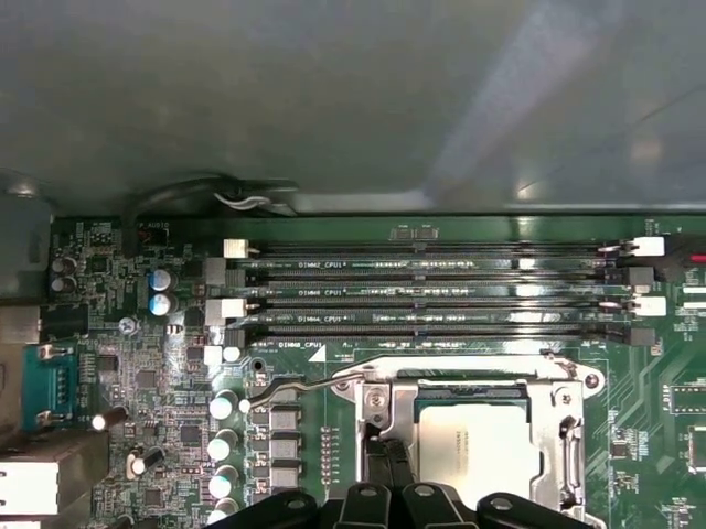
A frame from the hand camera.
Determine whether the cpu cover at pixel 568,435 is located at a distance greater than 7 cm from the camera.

yes

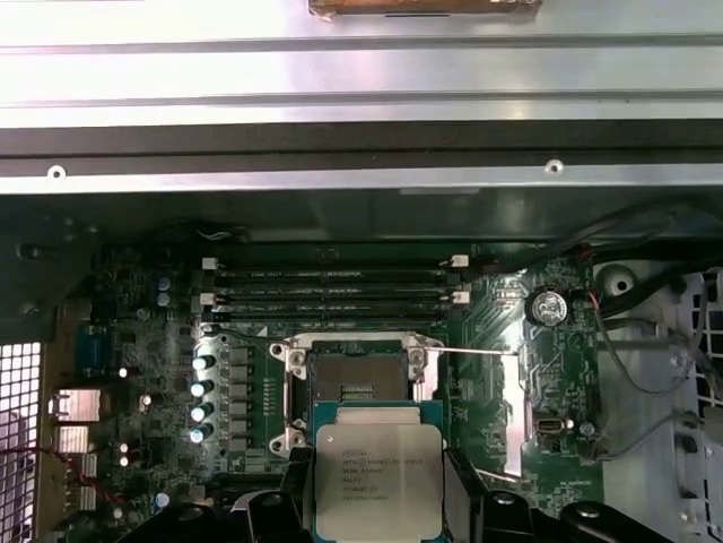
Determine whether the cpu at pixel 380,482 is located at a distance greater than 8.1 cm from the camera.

yes

